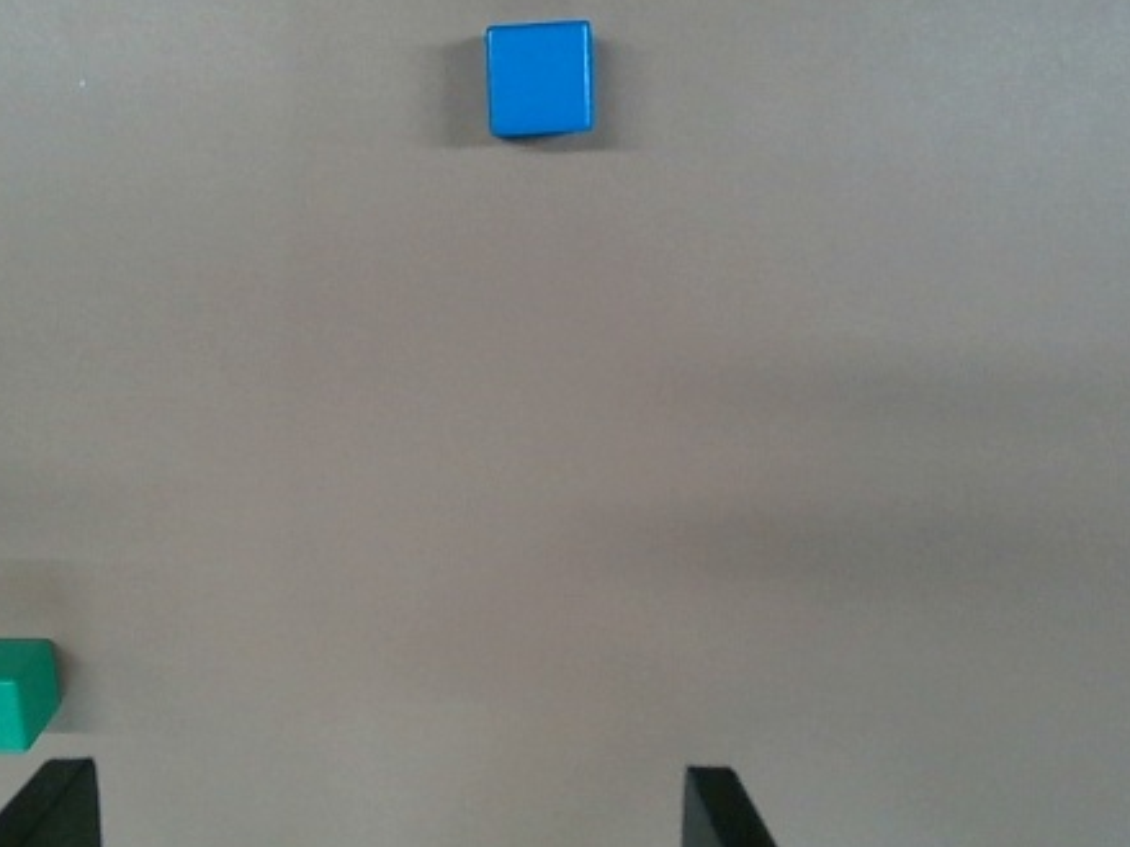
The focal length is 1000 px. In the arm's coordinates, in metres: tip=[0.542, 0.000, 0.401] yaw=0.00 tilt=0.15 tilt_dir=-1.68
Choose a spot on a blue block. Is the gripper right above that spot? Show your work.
Blue block: pixel (539, 63)
Where the gripper would land: (451, 346)
Gap right in the picture ≈ 0.045 m
Gap up in the picture ≈ 0.144 m
Picture right, in the arm's axes = (cos(yaw), sin(yaw)) = (cos(0.00), sin(0.00)) = (1.000, 0.000)
Picture up, in the arm's axes = (-sin(yaw), cos(yaw)) = (0.000, 1.000)
Move = gap right · picture right + gap up · picture up = 0.045 · (1.000, 0.000) + 0.144 · (0.000, 1.000) = (0.045, 0.144) m
Target = tip + move = (0.542, 0.000) + (0.045, 0.144) = (0.587, 0.144) m
Length of the move = √(0.045² + 0.144²) = 0.151 m
Lined up (within 0.02 m)? 0.151 ≥ 0.02, so no
